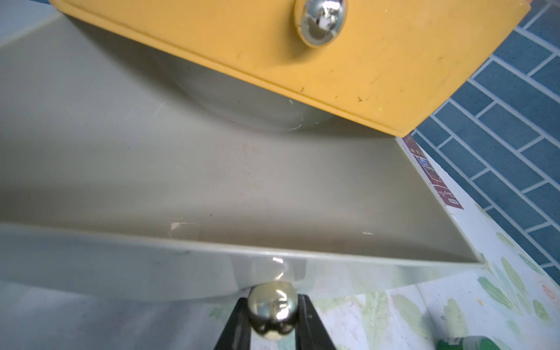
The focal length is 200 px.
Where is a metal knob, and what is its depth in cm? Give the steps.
Pixel: (319, 16)
Endpoints: (295, 23), (343, 23)
Size in the image = 343 - 295 = 48 px
True size ≈ 2.0 cm
Depth = focal length · true size / size in the image = 200 · 2.0 / 48 = 8.3 cm
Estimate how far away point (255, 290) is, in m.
0.087
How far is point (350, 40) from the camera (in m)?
0.098
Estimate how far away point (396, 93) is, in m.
0.124
